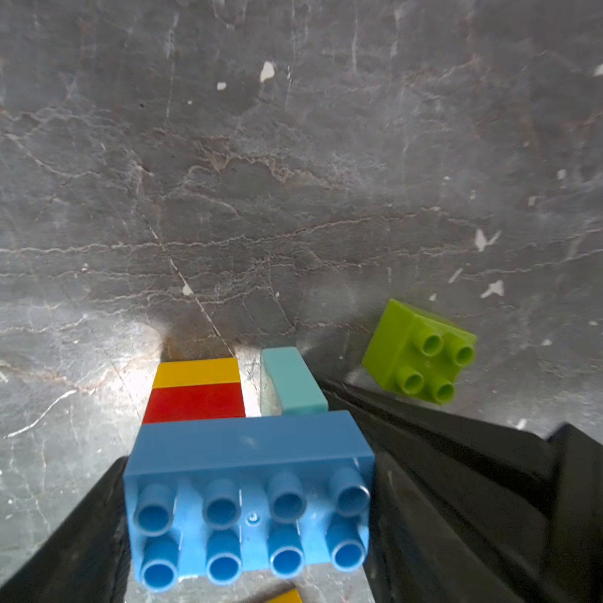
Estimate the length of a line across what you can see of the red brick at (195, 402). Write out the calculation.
Physical span ≈ 3.0 cm
Edge pixels: (147, 406), (243, 399)
Span in the image = sqrt((243 - 147)^2 + (406 - 399)^2) = 96 px
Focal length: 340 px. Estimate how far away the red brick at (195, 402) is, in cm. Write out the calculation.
Depth = focal length * physical span / span in the image = 340 * 3.0 / 96 = 10.6 cm
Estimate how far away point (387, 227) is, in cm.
13.7
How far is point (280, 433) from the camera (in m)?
0.088
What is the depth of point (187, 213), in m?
0.123
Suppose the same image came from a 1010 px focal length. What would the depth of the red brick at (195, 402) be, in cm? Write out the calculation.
Depth = focal length * physical span / span in the image = 1010 * 3.0 / 96 = 31.6 cm
